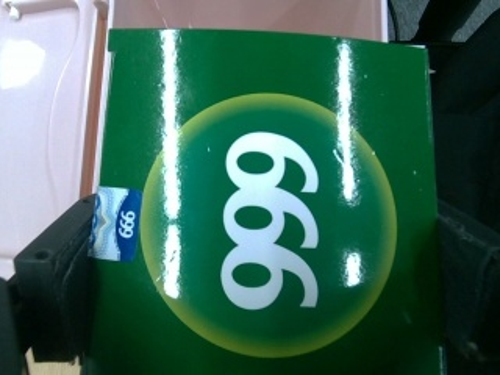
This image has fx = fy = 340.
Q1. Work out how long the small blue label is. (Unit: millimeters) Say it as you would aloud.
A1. sixteen millimetres

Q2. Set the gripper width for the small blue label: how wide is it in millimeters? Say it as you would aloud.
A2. ten millimetres

